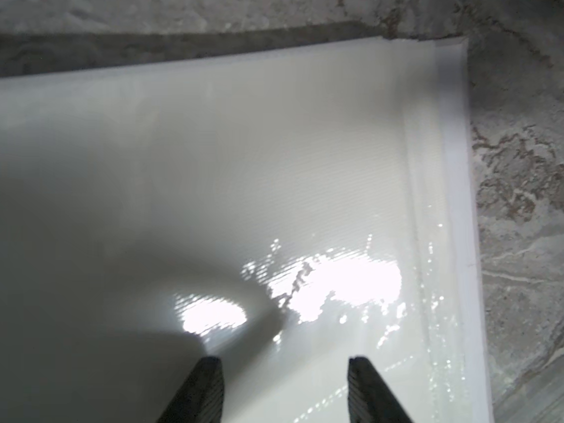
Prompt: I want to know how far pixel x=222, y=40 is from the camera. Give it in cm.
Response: 10.8 cm

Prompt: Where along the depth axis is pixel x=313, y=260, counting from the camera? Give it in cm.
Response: 12.2 cm

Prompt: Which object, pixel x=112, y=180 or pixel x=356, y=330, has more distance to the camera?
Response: pixel x=356, y=330

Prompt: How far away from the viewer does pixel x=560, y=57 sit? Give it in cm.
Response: 18.1 cm

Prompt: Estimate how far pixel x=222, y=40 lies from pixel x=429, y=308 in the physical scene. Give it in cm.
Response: 13.6 cm

